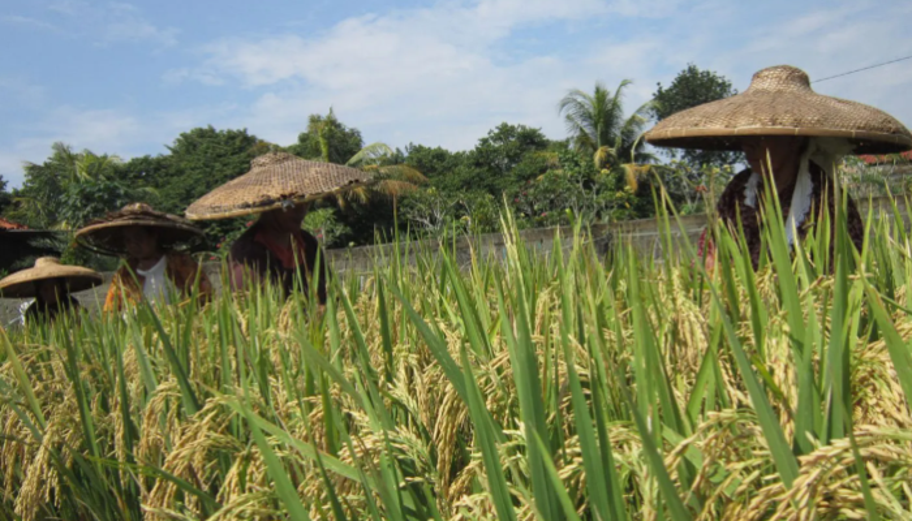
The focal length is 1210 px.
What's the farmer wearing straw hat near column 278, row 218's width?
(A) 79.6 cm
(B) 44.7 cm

B

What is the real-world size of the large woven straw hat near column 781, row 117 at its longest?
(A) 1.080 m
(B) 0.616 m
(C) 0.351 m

B

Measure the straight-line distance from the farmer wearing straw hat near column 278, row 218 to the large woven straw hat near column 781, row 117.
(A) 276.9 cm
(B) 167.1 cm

B

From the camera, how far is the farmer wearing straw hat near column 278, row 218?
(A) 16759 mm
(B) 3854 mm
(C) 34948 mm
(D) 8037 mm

B

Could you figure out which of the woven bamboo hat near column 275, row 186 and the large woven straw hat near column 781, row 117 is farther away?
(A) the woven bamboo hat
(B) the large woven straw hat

A

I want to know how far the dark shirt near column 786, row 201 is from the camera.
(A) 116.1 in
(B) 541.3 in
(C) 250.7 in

A

